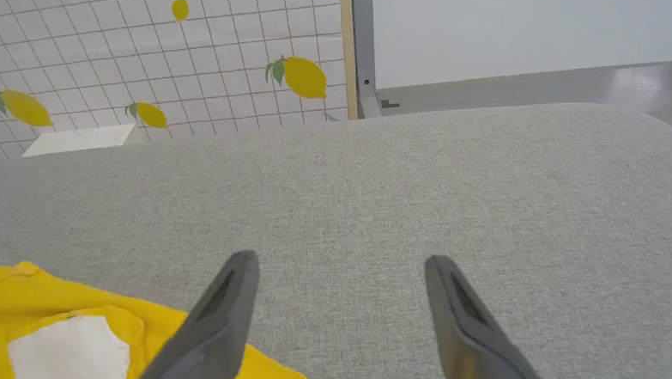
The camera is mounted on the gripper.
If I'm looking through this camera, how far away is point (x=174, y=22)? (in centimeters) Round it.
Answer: 78 centimeters.
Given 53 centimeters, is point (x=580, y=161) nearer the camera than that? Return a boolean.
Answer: True
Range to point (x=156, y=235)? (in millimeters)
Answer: 276 millimeters.
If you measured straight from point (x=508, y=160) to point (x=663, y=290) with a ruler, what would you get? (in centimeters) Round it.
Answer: 13 centimeters.
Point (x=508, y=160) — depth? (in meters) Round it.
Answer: 0.33 meters.
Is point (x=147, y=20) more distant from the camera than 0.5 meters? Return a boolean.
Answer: True
